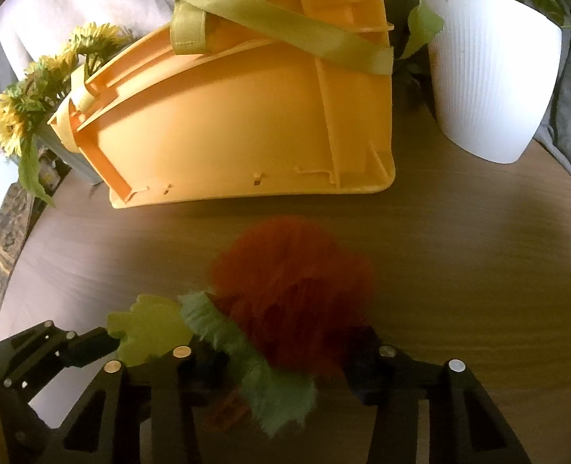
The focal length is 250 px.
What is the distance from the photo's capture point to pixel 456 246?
12.7 cm

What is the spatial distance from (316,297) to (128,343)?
99mm

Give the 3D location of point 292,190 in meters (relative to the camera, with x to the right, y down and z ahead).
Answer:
(0.005, -0.028, 0.167)

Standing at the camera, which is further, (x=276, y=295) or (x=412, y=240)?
(x=412, y=240)

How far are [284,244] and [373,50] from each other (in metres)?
0.099

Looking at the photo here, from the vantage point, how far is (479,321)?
9.7 centimetres

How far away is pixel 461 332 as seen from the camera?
0.097 m

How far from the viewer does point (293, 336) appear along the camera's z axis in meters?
0.076

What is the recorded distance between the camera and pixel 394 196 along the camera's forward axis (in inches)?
6.34

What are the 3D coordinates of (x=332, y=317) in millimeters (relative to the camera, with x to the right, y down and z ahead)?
(16, 29, 79)

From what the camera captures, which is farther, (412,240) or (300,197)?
(300,197)

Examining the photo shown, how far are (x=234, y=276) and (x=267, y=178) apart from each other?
10.3 centimetres

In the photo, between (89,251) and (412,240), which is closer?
(412,240)

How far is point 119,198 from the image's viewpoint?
0.714ft

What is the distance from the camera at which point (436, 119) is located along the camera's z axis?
8.08 inches

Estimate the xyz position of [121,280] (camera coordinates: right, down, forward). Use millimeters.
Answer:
(-142, 41, 175)

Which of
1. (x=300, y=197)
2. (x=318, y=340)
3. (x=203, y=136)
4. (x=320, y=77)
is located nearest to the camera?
(x=318, y=340)

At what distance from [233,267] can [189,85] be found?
0.109 meters

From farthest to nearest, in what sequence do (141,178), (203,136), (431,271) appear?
1. (141,178)
2. (203,136)
3. (431,271)

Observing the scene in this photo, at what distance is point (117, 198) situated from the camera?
22.2 centimetres

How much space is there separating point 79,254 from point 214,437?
0.866ft

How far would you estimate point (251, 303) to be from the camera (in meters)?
0.081

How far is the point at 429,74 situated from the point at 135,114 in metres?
0.340
